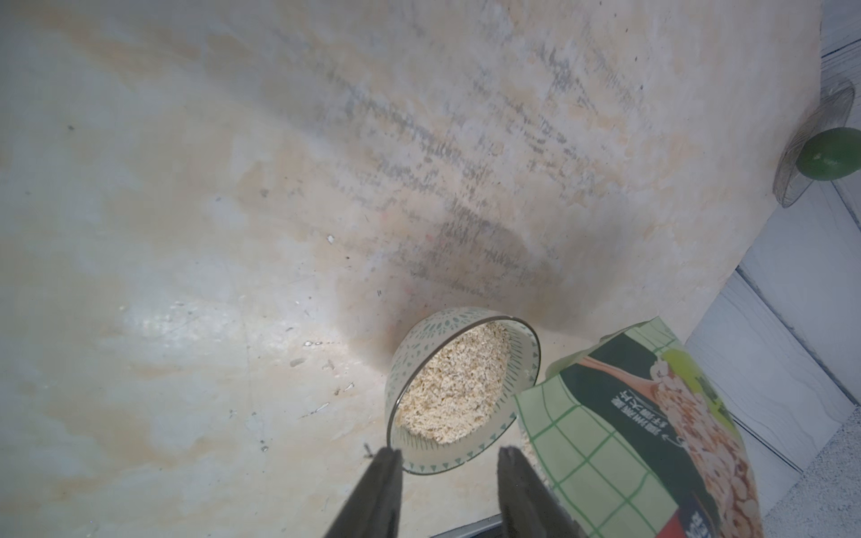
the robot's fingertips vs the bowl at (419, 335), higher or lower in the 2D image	Lower
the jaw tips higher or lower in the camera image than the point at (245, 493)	Higher
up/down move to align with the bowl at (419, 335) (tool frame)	2.2 cm down
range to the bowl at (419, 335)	18.4 cm
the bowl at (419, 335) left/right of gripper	Left
